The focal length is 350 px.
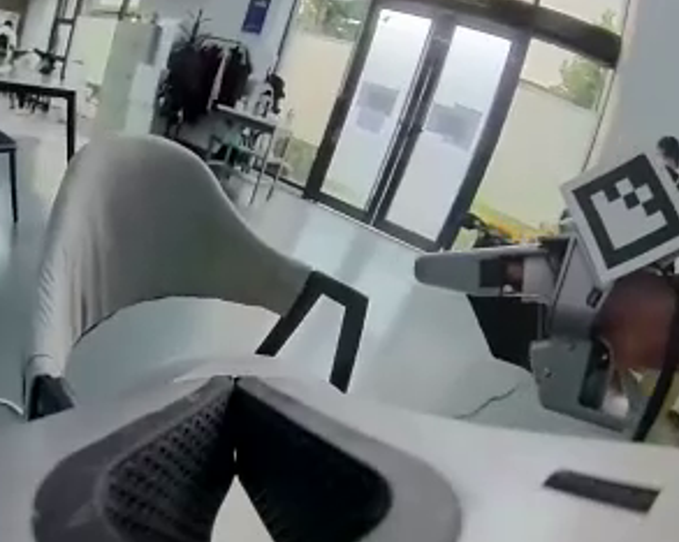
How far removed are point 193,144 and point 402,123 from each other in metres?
2.374

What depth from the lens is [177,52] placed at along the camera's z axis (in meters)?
2.993

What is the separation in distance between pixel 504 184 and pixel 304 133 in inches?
85.69

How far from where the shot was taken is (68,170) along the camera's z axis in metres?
0.320

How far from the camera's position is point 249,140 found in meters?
3.412

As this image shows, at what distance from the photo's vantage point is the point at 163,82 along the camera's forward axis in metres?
3.111

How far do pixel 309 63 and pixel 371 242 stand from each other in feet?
7.057

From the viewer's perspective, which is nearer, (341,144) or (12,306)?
(12,306)

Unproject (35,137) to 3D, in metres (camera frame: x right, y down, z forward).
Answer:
(-2.889, -1.246, 2.383)

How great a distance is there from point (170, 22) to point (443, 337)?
14.636 ft

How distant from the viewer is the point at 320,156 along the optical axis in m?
3.845

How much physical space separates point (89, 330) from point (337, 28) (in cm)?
411.6

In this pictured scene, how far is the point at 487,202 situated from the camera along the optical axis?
3.541 metres

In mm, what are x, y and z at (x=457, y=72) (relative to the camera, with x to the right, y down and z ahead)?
(1282, -1905, 3264)

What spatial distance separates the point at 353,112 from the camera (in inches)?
144.03

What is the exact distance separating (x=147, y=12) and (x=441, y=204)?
15.273 ft

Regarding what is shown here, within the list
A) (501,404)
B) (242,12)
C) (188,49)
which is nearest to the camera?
(501,404)

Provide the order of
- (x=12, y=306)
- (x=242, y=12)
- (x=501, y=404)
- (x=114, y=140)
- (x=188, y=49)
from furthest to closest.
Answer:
1. (x=242, y=12)
2. (x=188, y=49)
3. (x=501, y=404)
4. (x=12, y=306)
5. (x=114, y=140)

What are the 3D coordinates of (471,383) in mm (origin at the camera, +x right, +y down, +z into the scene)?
(679, 571, 1837)

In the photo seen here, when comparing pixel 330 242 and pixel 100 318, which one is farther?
pixel 330 242

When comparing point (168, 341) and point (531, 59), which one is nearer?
point (168, 341)

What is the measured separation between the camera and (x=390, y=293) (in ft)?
8.200

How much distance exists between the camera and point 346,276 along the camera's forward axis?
2427 mm
